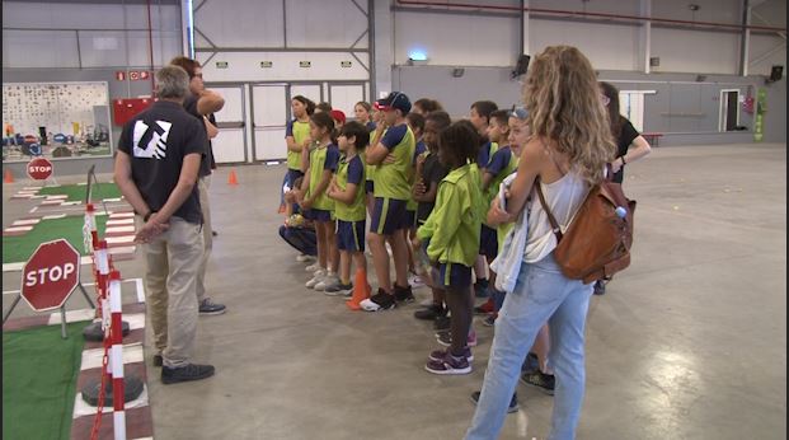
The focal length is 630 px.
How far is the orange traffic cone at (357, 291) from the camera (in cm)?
474.2
